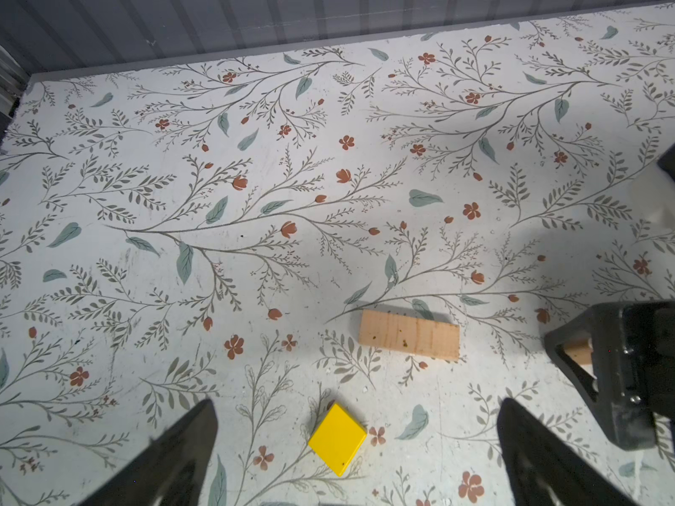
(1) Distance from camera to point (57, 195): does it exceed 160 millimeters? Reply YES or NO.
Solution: YES
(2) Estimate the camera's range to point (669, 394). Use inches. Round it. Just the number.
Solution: 5
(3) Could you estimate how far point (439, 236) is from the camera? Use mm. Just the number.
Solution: 254
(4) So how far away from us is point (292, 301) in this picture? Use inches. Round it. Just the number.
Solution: 10
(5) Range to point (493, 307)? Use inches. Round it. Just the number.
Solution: 9
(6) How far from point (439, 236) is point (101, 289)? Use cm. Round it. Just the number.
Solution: 31
